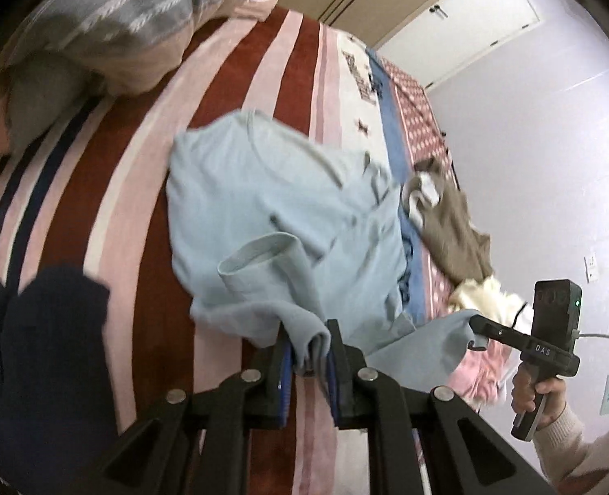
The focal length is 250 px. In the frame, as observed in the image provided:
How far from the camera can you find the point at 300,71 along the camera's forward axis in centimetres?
49.2

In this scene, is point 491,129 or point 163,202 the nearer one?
point 163,202

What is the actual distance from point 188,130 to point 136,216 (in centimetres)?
15.8

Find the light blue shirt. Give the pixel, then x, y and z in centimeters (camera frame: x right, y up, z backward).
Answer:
[269,199], at (-4.6, 6.3, -32.4)

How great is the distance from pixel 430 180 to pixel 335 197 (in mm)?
247

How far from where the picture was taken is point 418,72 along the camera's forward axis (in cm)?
194.3

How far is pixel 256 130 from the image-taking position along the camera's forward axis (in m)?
0.380

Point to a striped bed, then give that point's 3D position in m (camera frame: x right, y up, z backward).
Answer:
[237,109], at (-0.116, 0.239, -0.375)

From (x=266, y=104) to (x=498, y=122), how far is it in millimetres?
2162

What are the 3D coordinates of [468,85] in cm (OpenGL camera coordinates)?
(160.4, 165.1, -168.4)

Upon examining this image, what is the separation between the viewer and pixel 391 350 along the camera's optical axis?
0.219 meters

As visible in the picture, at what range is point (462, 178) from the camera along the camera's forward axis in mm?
1805

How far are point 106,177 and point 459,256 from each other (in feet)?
2.295

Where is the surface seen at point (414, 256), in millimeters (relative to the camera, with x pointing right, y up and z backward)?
(227, -16, -484)

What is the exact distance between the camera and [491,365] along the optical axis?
0.415 meters

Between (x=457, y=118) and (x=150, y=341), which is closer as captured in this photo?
(x=150, y=341)

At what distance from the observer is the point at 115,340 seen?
0.666ft

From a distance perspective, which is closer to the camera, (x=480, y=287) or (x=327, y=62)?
(x=480, y=287)

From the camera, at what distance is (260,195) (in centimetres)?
31.2
